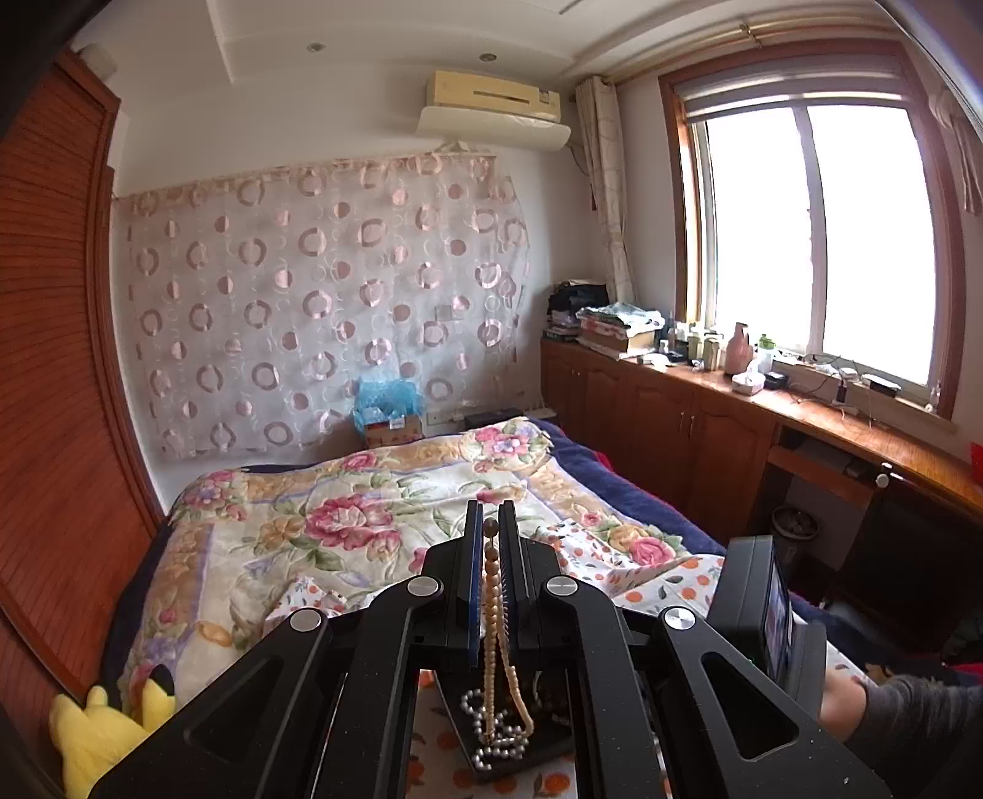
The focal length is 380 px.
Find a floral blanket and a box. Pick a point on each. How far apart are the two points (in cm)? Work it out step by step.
Floral blanket: pixel (356, 522), depth ≈ 101.4 cm
Box: pixel (404, 428), depth ≈ 187.0 cm
Offset across the image ≈ 25.3 cm
Depth offset = 187.0 - 101.4 = 85.6 cm
Distance = sqrt(offset across the image^2 + depth offset^2) = sqrt(25.3^2 + 85.6^2) = 89.3 cm
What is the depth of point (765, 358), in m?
1.31
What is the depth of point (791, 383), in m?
1.24
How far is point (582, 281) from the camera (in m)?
2.12
